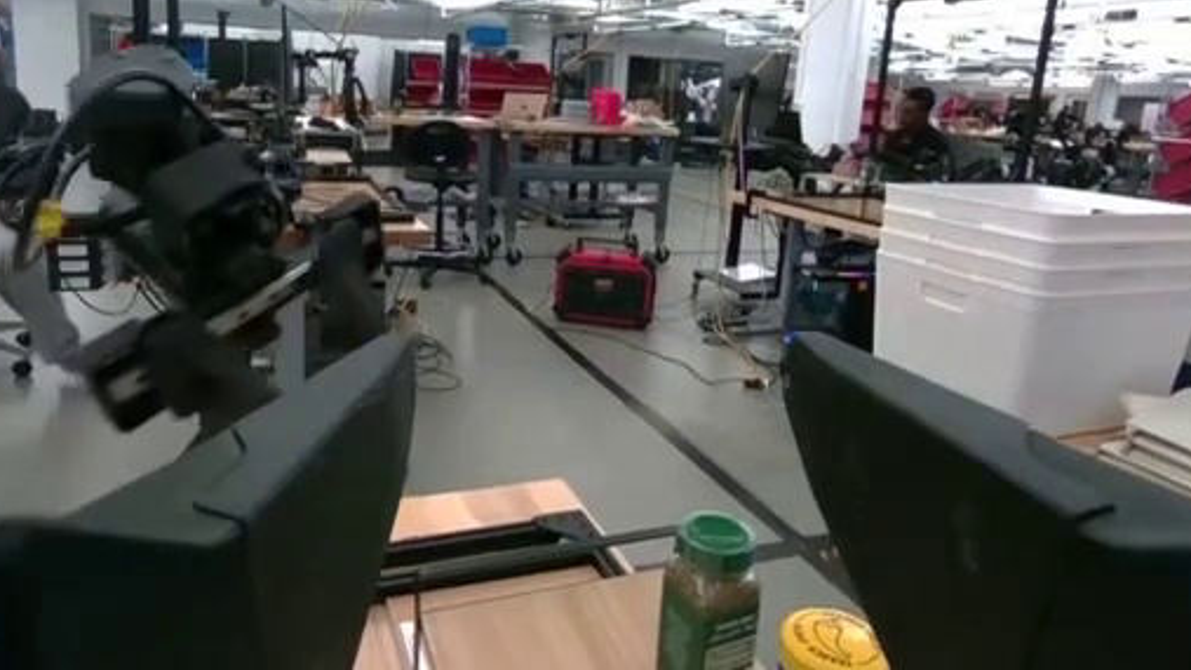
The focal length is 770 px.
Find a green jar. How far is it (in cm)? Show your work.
Location: (710, 588)
Endpoints: (664, 589), (760, 596)
Apparent size = sqrt((760 - 664)^2 + (596 - 589)^2) = 96 px
Actual size ≈ 5.3 cm
Distance from the camera = focal length * actual size / apparent size = 770 * 5.3 / 96 = 42.5 cm
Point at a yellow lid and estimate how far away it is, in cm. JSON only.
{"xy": [809, 633], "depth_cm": 35.4}
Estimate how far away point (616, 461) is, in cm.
274.7
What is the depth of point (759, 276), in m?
4.238
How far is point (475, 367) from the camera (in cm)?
357.5
